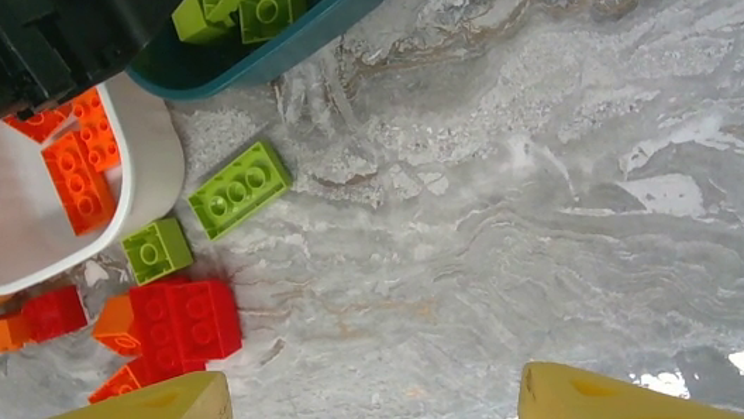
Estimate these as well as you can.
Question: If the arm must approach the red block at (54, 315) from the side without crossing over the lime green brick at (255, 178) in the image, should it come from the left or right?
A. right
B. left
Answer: B.

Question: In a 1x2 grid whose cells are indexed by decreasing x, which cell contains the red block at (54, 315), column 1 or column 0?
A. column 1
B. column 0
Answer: A.

